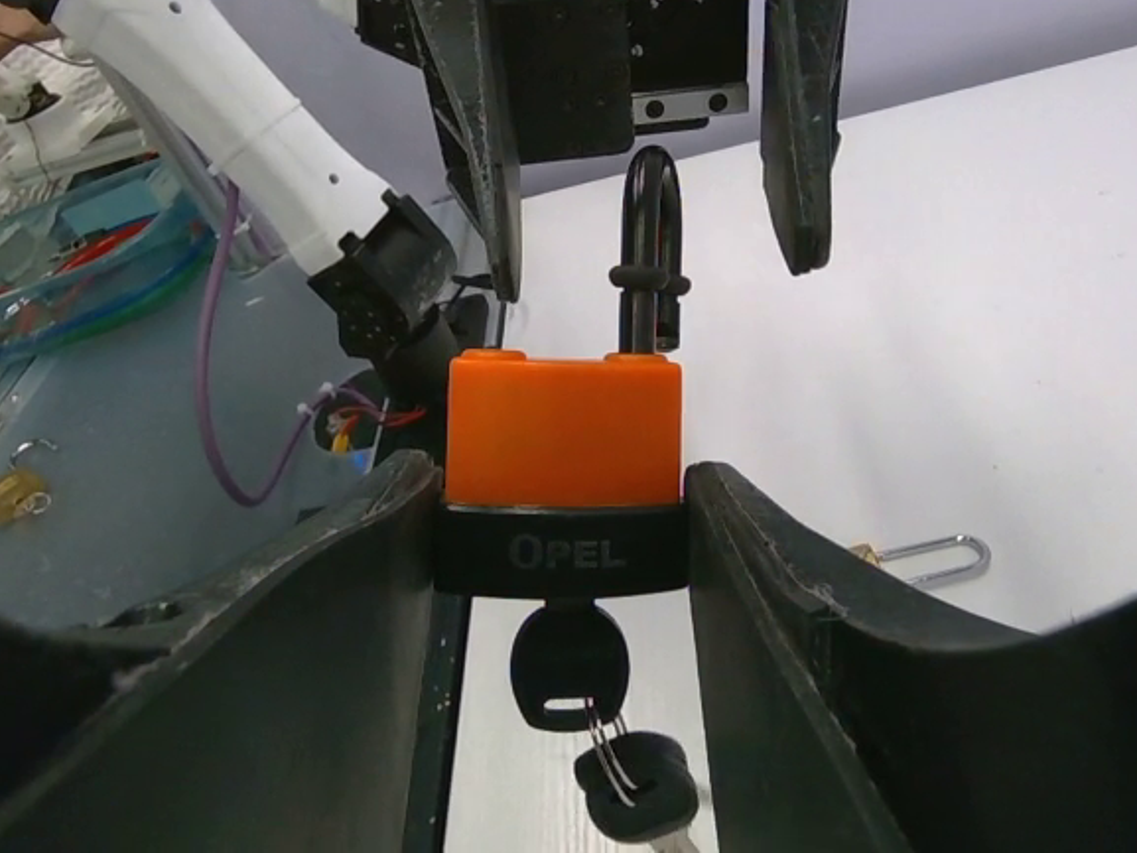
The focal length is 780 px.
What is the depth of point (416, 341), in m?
0.54
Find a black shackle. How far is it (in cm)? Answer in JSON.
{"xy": [653, 247], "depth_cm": 14.2}
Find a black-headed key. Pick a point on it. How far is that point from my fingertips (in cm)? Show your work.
Where the fingertips would meet: pixel (565, 471), depth ≈ 14.9 cm
Black-headed key: pixel (568, 664), depth ≈ 13.4 cm
Ahead = object depth - fingertip depth = 13.4 - 14.9 = -1.5 cm
Right of the fingertips ≈ 0.1 cm
Down from the fingertips ≈ 3.2 cm
Straight-line distance = sqrt(ahead^2 + right^2 + down^2) = sqrt((-1.5)^2 + 0.1^2 + 3.2^2) = 3.5 cm
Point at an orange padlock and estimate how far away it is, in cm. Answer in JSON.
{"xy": [560, 428], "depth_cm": 13.2}
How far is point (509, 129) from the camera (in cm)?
19.5
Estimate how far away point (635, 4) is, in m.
0.22
